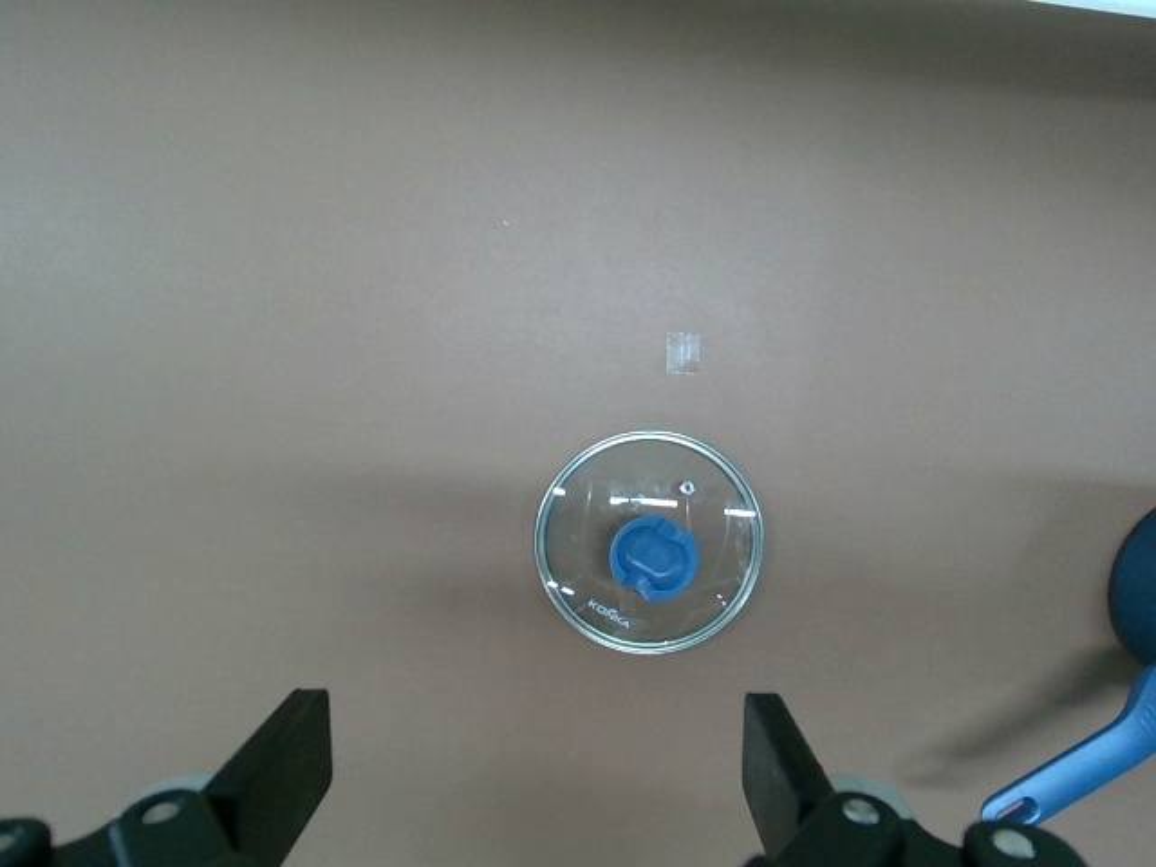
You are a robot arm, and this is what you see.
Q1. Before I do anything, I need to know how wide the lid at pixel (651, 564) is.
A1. approximately 172 millimeters

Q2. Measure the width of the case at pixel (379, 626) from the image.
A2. no case in view

